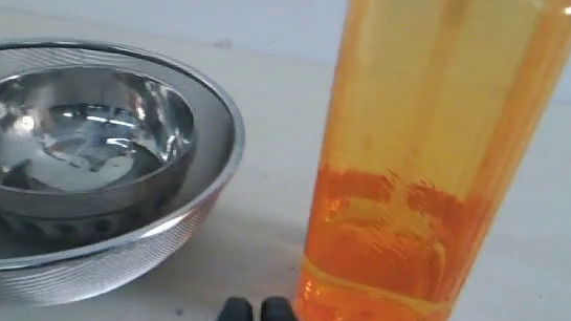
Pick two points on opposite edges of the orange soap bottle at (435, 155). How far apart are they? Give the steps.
Real size ≈ 6.9 cm
Opposite edges: (325, 133), (515, 171)
Apparent size = √((515 - 325)² + (171 - 133)²) = 194 px
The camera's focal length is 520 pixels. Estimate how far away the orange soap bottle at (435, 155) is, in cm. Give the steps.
Depth = focal length · real size / apparent size = 520 · 6.9 / 194 = 18.5 cm
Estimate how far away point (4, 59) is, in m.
0.348
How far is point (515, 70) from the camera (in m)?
0.164
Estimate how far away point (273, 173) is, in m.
0.385
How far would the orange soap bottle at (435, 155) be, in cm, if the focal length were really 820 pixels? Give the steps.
Depth = focal length · real size / apparent size = 820 · 6.9 / 194 = 29.2 cm
